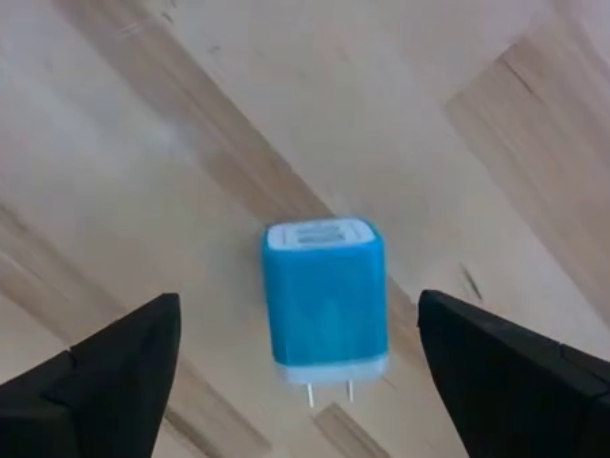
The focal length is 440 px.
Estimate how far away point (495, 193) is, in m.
0.140
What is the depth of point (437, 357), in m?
0.098
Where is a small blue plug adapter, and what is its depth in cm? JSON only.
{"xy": [326, 294], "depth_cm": 11.6}
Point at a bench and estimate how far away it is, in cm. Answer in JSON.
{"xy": [39, 161], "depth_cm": 13.9}
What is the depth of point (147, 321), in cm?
8.6
